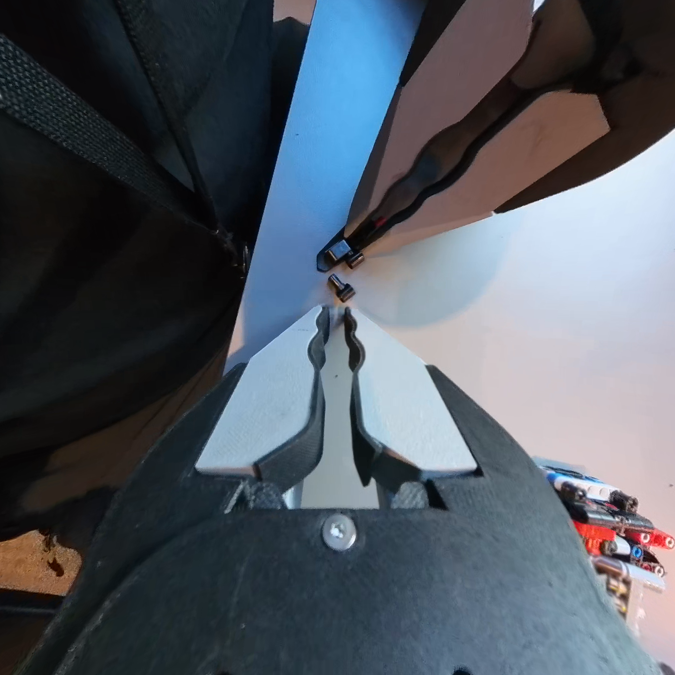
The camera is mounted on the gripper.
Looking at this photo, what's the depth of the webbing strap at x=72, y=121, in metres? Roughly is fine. approximately 0.07 m
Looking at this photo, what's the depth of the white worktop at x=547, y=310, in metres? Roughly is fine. approximately 0.17 m
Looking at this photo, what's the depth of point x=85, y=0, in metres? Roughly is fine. approximately 0.07 m
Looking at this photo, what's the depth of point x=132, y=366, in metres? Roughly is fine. approximately 0.15 m
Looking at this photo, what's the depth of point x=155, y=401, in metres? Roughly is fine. approximately 0.21 m
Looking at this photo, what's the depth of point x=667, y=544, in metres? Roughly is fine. approximately 0.15 m
